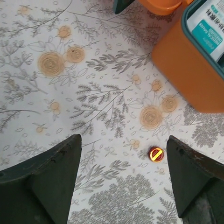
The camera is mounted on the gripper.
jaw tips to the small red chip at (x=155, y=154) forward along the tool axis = 8 cm
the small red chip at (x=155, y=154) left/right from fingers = right by 5 cm
